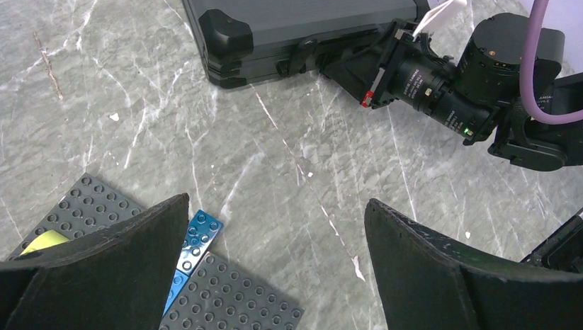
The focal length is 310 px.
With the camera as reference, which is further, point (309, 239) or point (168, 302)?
point (309, 239)

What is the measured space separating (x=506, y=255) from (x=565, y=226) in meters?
0.127

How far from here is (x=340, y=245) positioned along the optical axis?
1.286 feet

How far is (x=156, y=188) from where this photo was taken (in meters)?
0.364

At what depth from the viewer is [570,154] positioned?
281 millimetres

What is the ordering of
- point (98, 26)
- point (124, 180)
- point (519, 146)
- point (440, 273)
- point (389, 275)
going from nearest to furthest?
1. point (440, 273)
2. point (389, 275)
3. point (519, 146)
4. point (124, 180)
5. point (98, 26)

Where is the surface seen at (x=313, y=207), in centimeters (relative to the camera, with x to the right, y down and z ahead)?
(2.9, 5.5, 40.0)

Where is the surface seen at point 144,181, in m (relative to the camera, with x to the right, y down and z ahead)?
(-0.176, 0.020, 0.363)

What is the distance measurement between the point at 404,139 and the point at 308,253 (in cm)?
22.7

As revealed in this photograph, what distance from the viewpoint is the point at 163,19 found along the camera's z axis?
43.4cm

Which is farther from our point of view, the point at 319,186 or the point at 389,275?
the point at 319,186

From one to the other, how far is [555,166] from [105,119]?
49.2cm

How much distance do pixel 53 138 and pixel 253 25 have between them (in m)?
0.270

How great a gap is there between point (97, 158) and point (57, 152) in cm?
4.5

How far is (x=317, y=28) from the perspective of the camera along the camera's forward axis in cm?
36.7

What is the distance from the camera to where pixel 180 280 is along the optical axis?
12.25 inches

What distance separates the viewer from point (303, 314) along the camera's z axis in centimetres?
35.8

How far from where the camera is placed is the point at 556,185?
1.642 ft

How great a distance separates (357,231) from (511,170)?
29.2 centimetres

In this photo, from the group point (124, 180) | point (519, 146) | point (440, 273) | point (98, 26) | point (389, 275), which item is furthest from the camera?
point (98, 26)

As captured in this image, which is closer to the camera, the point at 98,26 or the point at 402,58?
the point at 402,58

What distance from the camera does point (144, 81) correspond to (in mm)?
400

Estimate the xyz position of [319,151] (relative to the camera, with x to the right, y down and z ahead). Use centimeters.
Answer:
(3.9, -1.9, 42.6)
